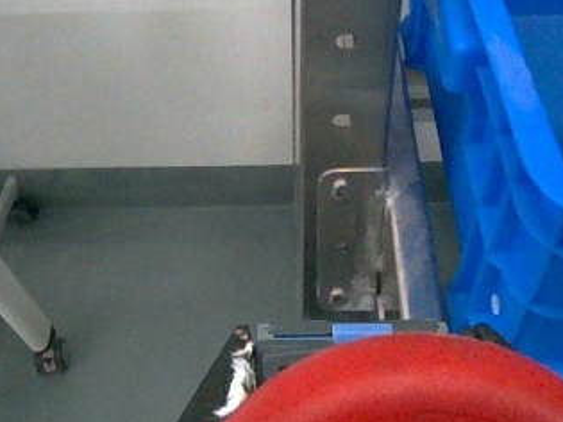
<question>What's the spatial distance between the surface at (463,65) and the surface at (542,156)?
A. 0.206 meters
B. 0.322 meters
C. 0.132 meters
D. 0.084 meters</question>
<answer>D</answer>
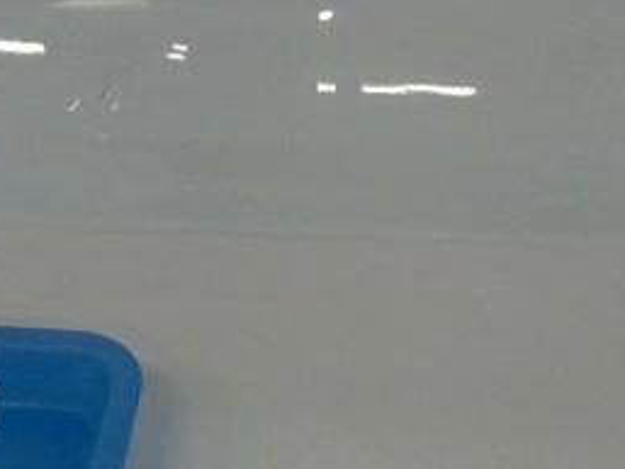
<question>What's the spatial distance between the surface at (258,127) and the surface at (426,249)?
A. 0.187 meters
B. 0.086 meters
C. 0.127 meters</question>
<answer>C</answer>
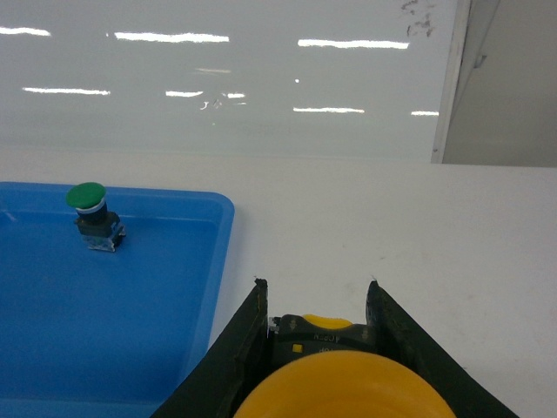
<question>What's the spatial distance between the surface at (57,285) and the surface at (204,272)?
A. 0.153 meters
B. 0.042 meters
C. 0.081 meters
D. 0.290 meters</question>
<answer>A</answer>
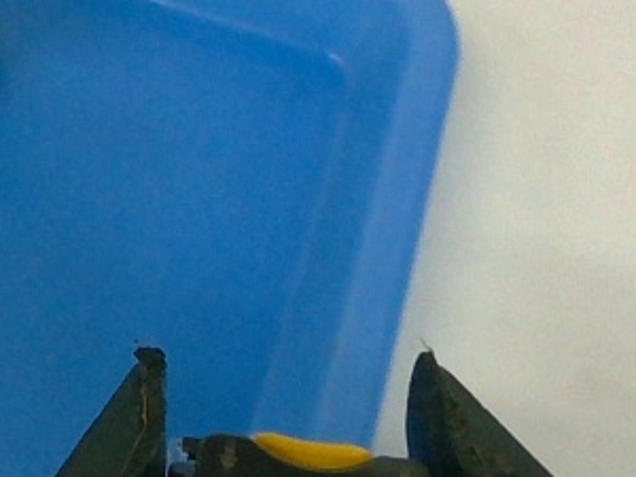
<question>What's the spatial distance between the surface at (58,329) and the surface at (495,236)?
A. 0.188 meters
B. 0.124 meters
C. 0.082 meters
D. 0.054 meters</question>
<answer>B</answer>
